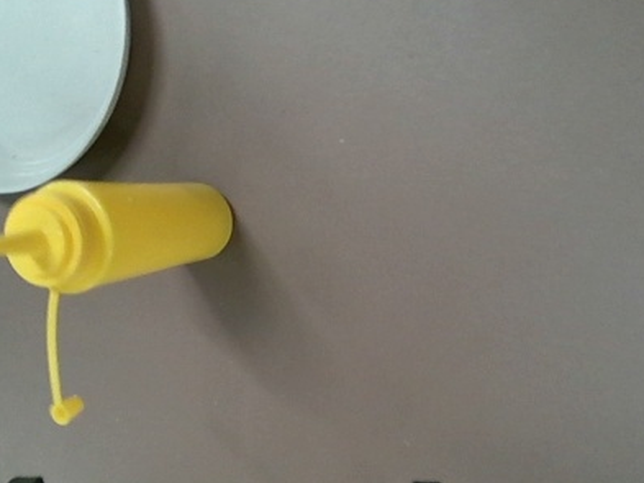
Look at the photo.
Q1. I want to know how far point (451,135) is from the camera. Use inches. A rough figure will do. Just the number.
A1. 14

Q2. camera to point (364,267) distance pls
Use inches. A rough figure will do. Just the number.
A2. 14

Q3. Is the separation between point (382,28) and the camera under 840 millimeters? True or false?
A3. True

